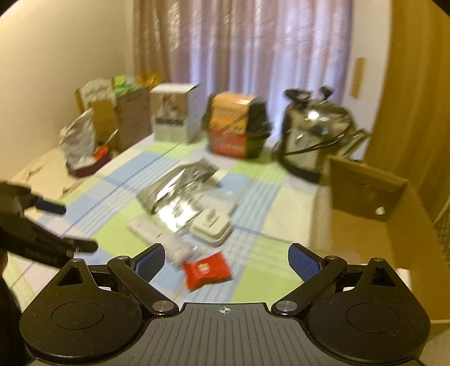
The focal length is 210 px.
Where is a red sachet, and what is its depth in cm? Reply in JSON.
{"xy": [213, 268], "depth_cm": 31.3}
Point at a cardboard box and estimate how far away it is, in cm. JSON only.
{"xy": [177, 105], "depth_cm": 59.6}
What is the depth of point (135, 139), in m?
1.359
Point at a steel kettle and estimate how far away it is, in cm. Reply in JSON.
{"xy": [317, 129], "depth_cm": 46.4}
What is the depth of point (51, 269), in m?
0.282
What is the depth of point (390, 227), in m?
0.378
